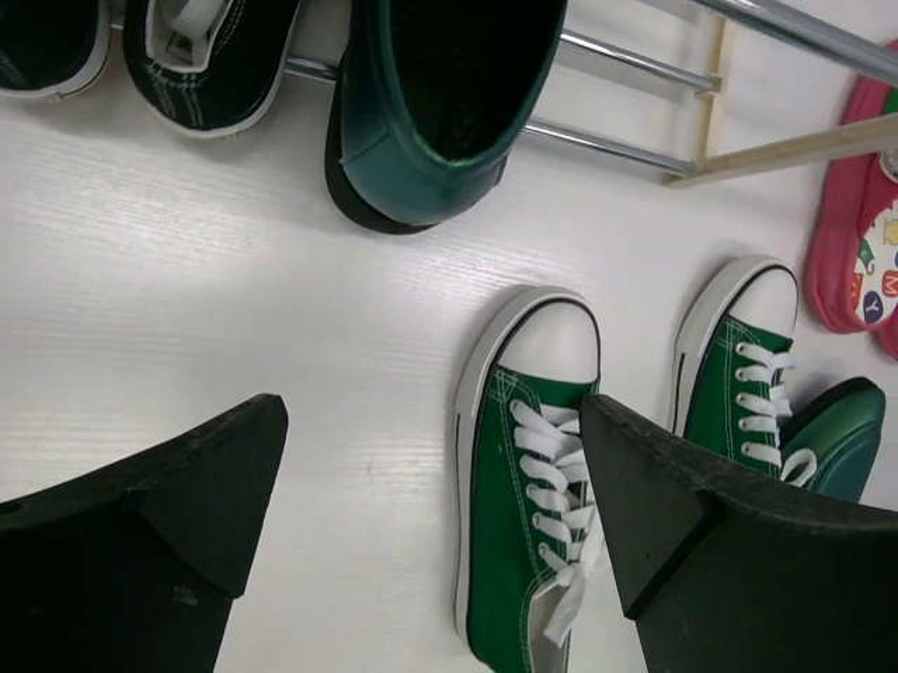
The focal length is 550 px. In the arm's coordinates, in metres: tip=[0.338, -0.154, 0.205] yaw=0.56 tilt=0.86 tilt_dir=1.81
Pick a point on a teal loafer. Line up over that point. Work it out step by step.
Teal loafer: at (441, 80)
Where the gripper would land: (331, 345)
Gap right in the image ~ 0.048 m
Gap up in the image ~ 0.136 m
Image right, in the arm's axes = (cos(yaw), sin(yaw)) = (cos(0.56), sin(0.56)) = (0.847, 0.531)
Image up, in the arm's axes = (-sin(yaw), cos(yaw)) = (-0.531, 0.847)
Move = gap right * image right + gap up * image up = 0.048 * (0.847, 0.531) + 0.136 * (-0.531, 0.847) = (-0.032, 0.141) m
Goal = tip + move = (0.338, -0.154) + (-0.032, 0.141) = (0.306, -0.013) m
Distance to move = sqrt((-0.032)**2 + 0.141**2) = 0.145 m
Already lined up (within 0.02 m)? 0.145 >= 0.02, so no
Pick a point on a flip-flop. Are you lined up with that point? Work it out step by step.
Flip-flop: at (852, 258)
Where the gripper would land: (331, 345)
Gap right in the image ~ 0.402 m
Gap up in the image ~ 0.057 m
Image right, in the arm's axes = (cos(yaw), sin(yaw)) = (cos(0.56), sin(0.56)) = (0.847, 0.531)
Image up, in the arm's axes = (-sin(yaw), cos(yaw)) = (-0.531, 0.847)
Move = gap right * image right + gap up * image up = 0.402 * (0.847, 0.531) + 0.057 * (-0.531, 0.847) = (0.310, 0.262) m
Goal = tip + move = (0.338, -0.154) + (0.310, 0.262) = (0.648, 0.108) m
Distance to move = sqrt(0.310**2 + 0.262**2) = 0.406 m
Lined up (within 0.02 m)? 0.406 >= 0.02, so no
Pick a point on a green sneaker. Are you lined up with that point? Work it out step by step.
Green sneaker: at (734, 342)
Where the gripper would land: (331, 345)
Gap right in the image ~ 0.280 m
Gap up in the image ~ -0.005 m
Image right, in the arm's axes = (cos(yaw), sin(yaw)) = (cos(0.56), sin(0.56)) = (0.847, 0.531)
Image up, in the arm's axes = (-sin(yaw), cos(yaw)) = (-0.531, 0.847)
Move = gap right * image right + gap up * image up = 0.280 * (0.847, 0.531) + (-0.005) * (-0.531, 0.847) = (0.240, 0.144) m
Goal = tip + move = (0.338, -0.154) + (0.240, 0.144) = (0.578, -0.010) m
Distance to move = sqrt(0.240**2 + 0.144**2) = 0.280 m
Lined up (within 0.02 m)? 0.280 >= 0.02, so no
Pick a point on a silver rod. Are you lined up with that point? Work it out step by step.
Silver rod: at (768, 21)
Where the gripper would land: (331, 345)
Gap right in the image ~ 0.138 m
Gap up in the image ~ 0.130 m
Image right, in the arm's axes = (cos(yaw), sin(yaw)) = (cos(0.56), sin(0.56)) = (0.847, 0.531)
Image up, in the arm's axes = (-sin(yaw), cos(yaw)) = (-0.531, 0.847)
Move = gap right * image right + gap up * image up = 0.138 * (0.847, 0.531) + 0.130 * (-0.531, 0.847) = (0.048, 0.183) m
Goal = tip + move = (0.338, -0.154) + (0.048, 0.183) = (0.386, 0.029) m
Distance to move = sqrt(0.048**2 + 0.183**2) = 0.189 m
Lined up (within 0.02 m)? 0.189 >= 0.02, so no
